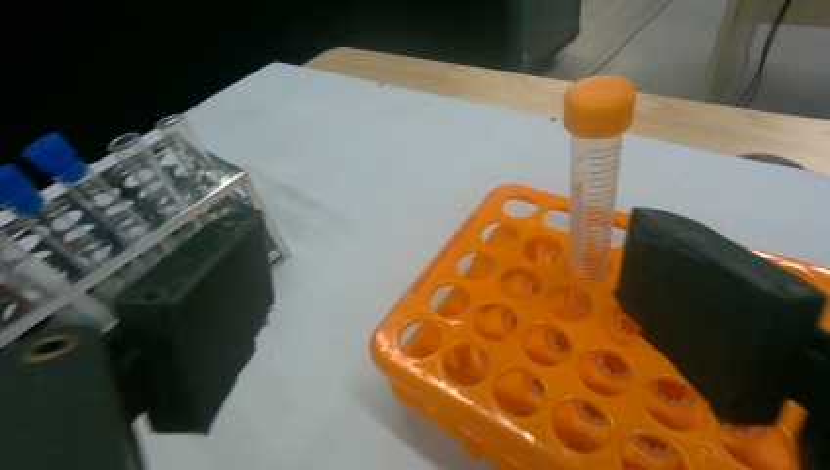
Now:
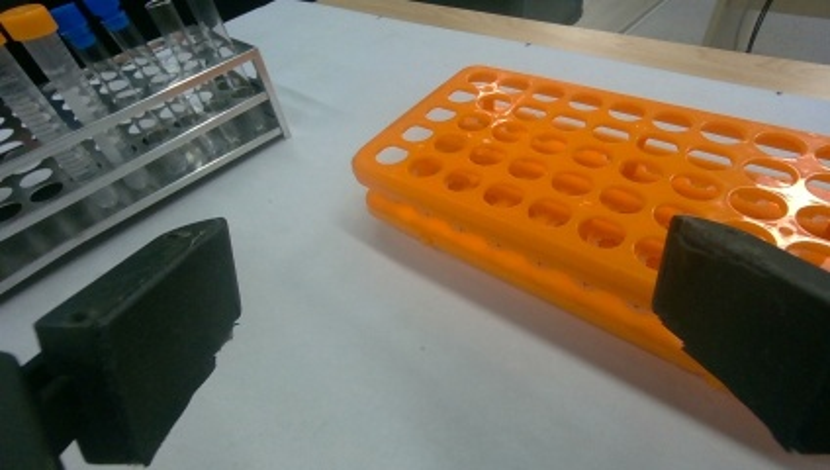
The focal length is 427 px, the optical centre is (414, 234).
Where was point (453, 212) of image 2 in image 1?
[511, 447]
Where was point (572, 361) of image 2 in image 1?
out of view
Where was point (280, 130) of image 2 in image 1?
[278, 251]
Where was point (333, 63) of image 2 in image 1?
[334, 148]
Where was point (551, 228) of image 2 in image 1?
out of view
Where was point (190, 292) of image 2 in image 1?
on the gripper
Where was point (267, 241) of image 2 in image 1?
[268, 424]
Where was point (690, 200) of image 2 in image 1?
out of view
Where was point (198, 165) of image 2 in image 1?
hidden
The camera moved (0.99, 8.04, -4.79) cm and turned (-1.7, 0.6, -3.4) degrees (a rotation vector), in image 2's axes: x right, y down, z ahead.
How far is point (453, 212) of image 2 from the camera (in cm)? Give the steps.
Same point in image 1: (511, 447)
Lens distortion: small
Corrected for the turn = (511, 447) rotated by (1.7, -0.6, 3.4) degrees = (493, 436)
Parallax in y = 436 - 212 = 224 px
Pixels from centre = 436 - 234 = 202 px
Depth = (focal length * move down - pixels from centre * move ahead) / parallax = (427 * 8.04 - 202 * (-4.79)) / 224 = (3433.08 - (-967.58)) / 224 = 4400.66 / 224 = 19.6 cm
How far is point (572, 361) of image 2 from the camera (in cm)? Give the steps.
Same point in image 1: out of view, so can't triangulate
Estimated depth: about 18.4 cm
